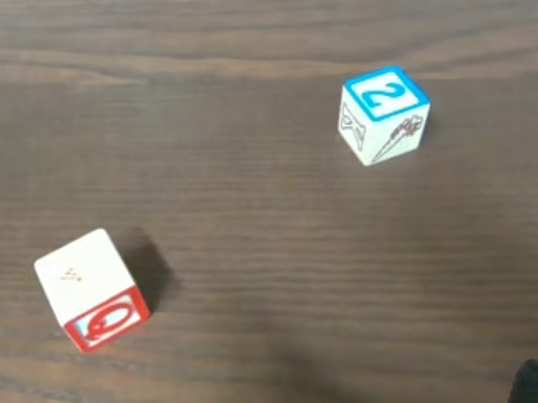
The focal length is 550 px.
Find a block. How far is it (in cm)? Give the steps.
Pixel: (90, 285)
Edge pixels: (67, 244), (115, 337)
Apparent size = sqrt((115 - 67)^2 + (337 - 244)^2) = 105 px
Actual size: about 4.1 cm
Distance = focal length * actual size / apparent size = 550 * 4.1 / 105 = 21.5 cm
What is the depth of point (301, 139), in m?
0.274
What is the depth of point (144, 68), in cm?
31.5
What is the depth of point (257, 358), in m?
0.211
